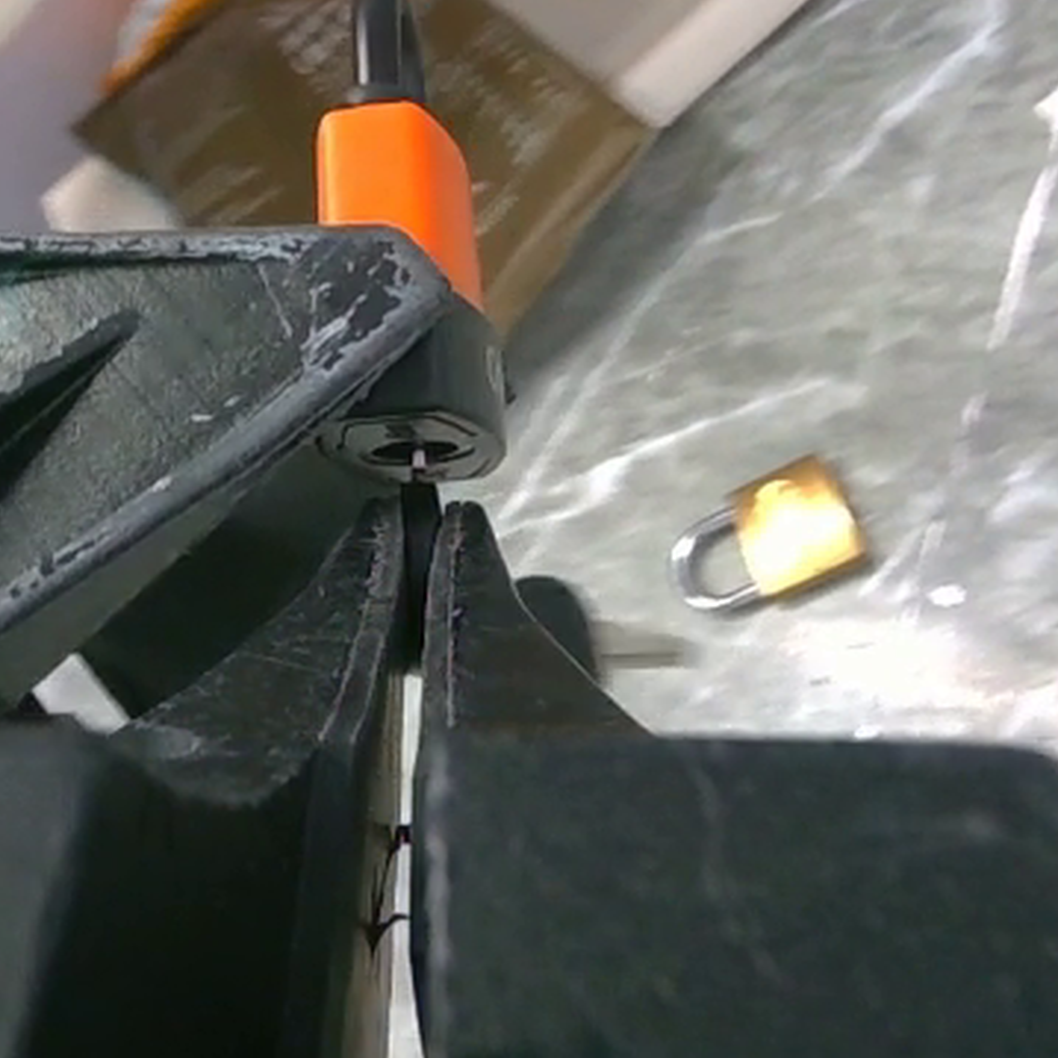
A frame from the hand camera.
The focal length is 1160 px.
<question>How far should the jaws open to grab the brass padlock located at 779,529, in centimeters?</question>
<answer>~3.6 cm</answer>
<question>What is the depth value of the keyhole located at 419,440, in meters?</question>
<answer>~0.150 m</answer>
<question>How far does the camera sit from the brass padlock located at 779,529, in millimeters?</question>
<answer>~348 mm</answer>
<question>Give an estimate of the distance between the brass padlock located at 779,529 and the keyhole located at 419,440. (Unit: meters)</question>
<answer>~0.225 m</answer>
